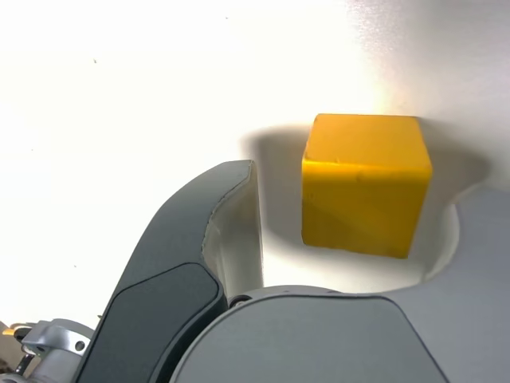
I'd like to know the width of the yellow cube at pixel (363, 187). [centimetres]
About 3.9cm.
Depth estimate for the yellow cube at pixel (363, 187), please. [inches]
About 4.0in.
